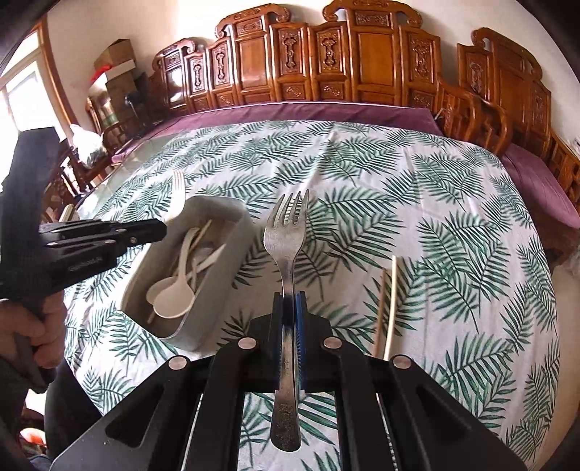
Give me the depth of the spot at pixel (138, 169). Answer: ~60.6 centimeters
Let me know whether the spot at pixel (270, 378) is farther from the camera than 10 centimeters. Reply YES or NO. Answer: NO
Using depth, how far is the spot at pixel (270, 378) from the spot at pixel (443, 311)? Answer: ~24.0 centimeters
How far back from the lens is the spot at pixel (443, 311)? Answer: ~21.0 centimeters
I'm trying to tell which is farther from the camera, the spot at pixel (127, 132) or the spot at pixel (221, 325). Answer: the spot at pixel (127, 132)
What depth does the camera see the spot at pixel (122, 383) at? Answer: ~20.0 centimeters
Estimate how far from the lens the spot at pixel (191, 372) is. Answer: ~6.4 centimeters
